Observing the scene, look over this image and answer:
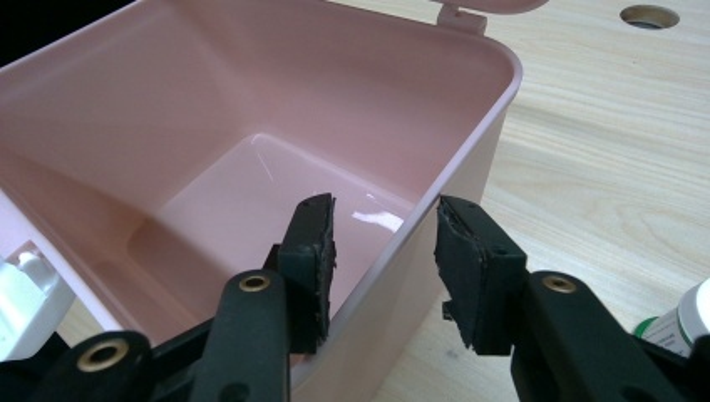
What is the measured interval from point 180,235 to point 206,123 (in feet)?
0.281

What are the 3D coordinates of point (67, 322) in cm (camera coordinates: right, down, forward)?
(-17.9, 7.6, 22.5)

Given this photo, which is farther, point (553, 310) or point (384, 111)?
point (384, 111)

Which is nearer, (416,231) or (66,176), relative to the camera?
(416,231)

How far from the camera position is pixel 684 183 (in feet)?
0.786

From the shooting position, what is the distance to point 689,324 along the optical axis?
0.142m

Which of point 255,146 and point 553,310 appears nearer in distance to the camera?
point 553,310

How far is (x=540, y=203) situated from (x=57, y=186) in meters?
0.298

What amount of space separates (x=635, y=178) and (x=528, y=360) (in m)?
0.245

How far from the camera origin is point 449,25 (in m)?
0.155

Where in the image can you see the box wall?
[468,151]

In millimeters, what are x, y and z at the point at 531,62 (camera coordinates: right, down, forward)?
(165, -128, 337)

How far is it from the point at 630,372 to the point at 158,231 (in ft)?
0.901

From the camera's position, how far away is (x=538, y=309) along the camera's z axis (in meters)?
0.063

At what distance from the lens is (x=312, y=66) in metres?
0.222

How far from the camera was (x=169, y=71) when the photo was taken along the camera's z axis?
0.779 ft

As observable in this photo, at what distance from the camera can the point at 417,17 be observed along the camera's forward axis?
410mm

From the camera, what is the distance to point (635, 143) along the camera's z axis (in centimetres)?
26.5

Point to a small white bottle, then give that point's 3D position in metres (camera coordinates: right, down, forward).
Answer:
(682,322), at (0.133, 0.050, 0.147)
